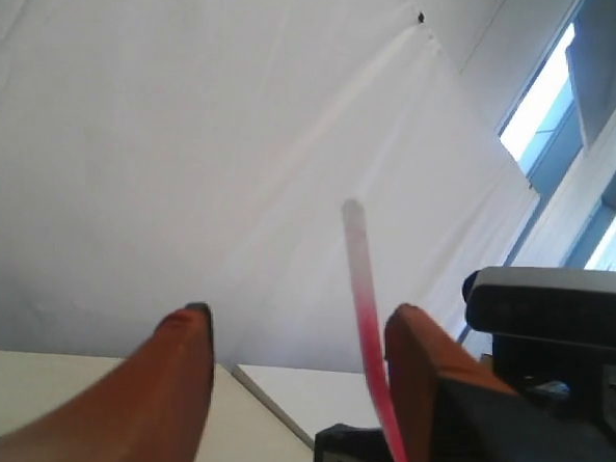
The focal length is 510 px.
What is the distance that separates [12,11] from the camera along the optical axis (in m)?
0.66

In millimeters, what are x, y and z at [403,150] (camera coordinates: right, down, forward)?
(258, -219, 1376)

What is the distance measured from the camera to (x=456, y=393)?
0.269 feet

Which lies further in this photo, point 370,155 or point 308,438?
point 370,155

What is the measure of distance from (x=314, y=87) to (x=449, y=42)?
0.67m

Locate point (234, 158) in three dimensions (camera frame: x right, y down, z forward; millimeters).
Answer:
(-146, -144, 1001)

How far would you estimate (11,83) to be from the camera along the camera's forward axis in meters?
0.70

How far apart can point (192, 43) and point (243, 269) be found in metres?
0.51

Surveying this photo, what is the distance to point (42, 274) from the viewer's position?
2.806 feet

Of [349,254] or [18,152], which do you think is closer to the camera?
[18,152]

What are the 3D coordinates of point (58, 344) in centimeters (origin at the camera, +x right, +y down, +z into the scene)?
(-45.0, 20.3, 93.6)

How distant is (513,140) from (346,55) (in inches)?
82.70

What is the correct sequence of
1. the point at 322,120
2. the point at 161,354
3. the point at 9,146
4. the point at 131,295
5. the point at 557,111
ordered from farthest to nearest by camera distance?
the point at 557,111 → the point at 322,120 → the point at 131,295 → the point at 9,146 → the point at 161,354

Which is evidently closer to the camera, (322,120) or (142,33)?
(142,33)

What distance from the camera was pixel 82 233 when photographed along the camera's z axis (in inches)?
34.11

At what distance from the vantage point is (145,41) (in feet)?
2.58

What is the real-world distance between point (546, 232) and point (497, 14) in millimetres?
2006

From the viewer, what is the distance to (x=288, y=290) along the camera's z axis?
1280 mm

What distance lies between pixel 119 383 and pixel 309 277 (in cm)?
123.9

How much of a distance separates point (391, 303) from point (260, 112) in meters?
0.88

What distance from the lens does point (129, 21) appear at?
0.76 meters

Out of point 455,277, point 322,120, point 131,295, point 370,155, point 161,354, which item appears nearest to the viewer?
point 161,354

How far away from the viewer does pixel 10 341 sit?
0.88m
